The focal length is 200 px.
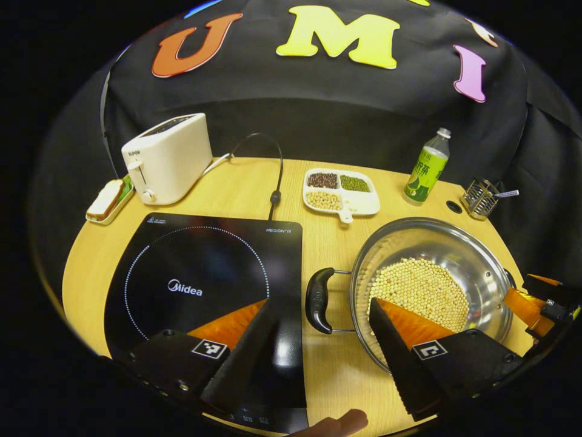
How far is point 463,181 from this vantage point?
0.507 meters

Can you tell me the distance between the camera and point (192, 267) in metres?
0.205

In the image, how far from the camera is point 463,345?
1.72 inches

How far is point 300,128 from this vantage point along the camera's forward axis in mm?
535

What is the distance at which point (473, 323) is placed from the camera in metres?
0.142

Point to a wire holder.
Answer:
[480,197]

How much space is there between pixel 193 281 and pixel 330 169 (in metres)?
0.385

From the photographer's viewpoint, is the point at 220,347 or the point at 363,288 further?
the point at 363,288

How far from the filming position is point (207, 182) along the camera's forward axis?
1.368 feet

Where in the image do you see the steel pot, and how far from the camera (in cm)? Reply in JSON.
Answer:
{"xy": [426, 239], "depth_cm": 23.7}

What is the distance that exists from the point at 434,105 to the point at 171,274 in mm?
773

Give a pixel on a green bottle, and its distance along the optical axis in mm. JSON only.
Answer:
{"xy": [426, 166], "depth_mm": 304}

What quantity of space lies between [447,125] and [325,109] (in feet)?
1.336

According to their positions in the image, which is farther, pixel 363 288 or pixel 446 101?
pixel 446 101

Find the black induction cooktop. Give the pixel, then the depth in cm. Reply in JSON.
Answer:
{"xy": [201, 285], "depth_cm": 18.8}

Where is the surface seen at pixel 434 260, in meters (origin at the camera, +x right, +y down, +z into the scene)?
(0.221, 0.076, 0.235)

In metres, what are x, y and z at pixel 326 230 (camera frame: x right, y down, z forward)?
(0.057, 0.022, 0.310)

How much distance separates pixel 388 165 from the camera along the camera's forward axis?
0.575 m

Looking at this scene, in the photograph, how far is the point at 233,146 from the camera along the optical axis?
575 mm

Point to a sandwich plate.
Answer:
[106,203]

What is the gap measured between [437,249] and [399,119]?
477 mm

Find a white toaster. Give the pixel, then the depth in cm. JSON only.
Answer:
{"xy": [169, 158], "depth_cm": 29.4}

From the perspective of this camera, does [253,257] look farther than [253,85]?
No
